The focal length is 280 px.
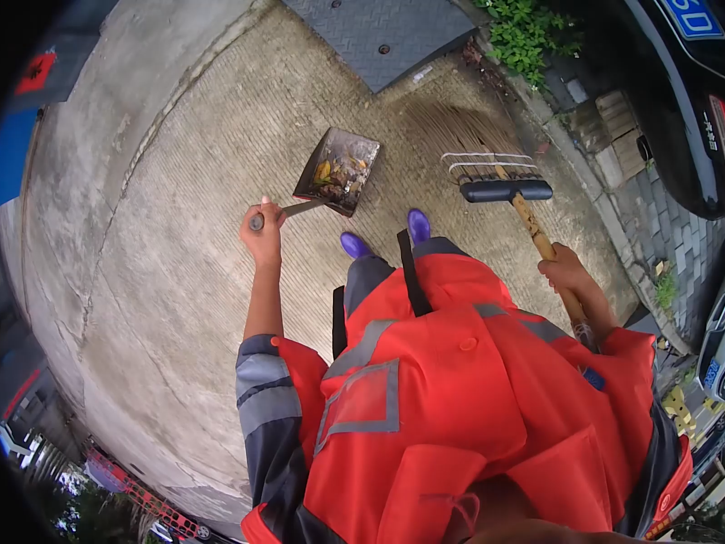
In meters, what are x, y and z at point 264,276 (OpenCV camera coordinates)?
(-0.153, 0.006, 0.414)

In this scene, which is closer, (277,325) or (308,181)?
(277,325)

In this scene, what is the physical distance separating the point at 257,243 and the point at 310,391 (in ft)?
0.796

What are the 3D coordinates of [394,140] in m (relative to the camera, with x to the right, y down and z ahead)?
(0.122, -0.561, 1.085)

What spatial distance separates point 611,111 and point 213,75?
2071 millimetres

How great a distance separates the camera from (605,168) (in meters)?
0.964

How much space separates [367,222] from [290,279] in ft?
1.588

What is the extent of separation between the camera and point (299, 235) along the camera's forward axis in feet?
4.252

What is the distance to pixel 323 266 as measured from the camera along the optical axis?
1.318 m

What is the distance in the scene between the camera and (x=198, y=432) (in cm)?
192.6

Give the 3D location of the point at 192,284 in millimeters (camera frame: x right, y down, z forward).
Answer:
(-1022, 62, 1444)

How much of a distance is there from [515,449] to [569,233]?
4.789 feet

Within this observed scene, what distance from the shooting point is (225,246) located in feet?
4.324

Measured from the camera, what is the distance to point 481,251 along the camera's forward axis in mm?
1246

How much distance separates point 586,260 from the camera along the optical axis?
3.963 feet

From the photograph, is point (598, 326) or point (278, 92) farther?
point (278, 92)

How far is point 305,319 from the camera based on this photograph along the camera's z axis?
1446 mm

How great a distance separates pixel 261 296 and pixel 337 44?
113.8 centimetres

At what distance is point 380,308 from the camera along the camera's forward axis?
0.507 m

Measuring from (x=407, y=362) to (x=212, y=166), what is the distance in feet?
4.546
